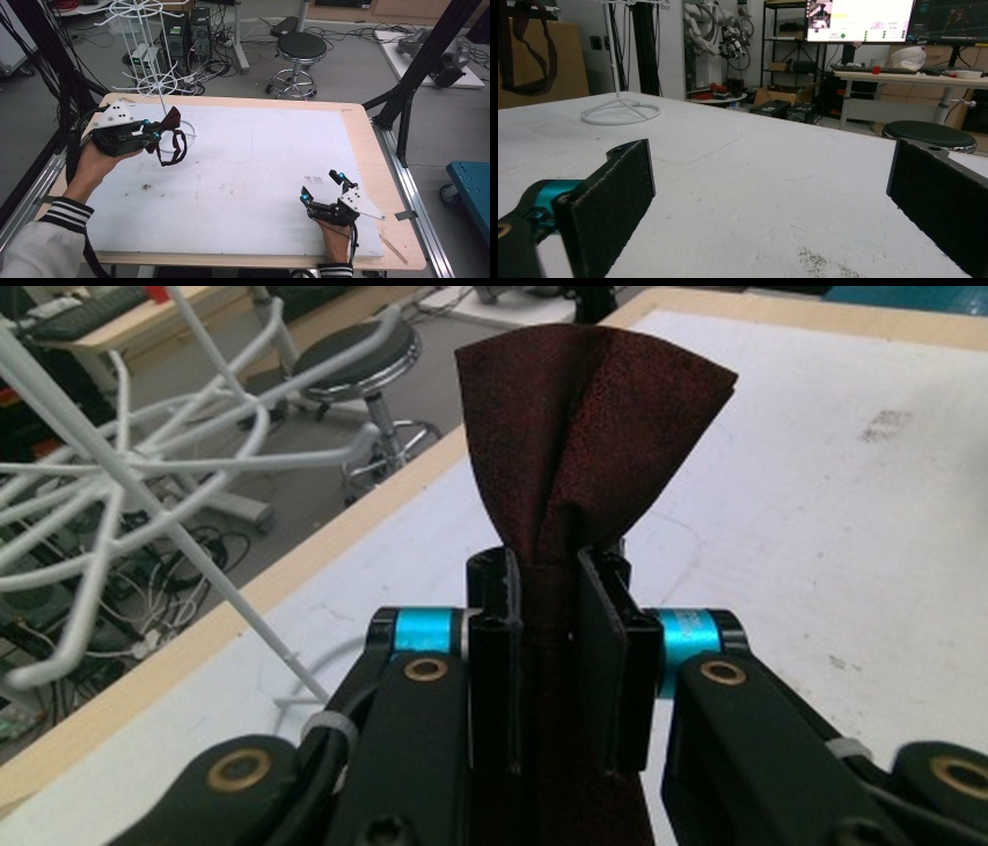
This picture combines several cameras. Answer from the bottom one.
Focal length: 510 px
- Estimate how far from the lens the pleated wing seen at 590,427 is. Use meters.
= 0.093
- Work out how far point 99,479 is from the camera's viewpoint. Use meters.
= 0.164
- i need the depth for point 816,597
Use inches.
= 12.4
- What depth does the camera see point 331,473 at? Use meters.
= 1.729
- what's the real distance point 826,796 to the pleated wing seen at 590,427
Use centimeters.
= 6.7
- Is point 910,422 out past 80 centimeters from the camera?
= nope
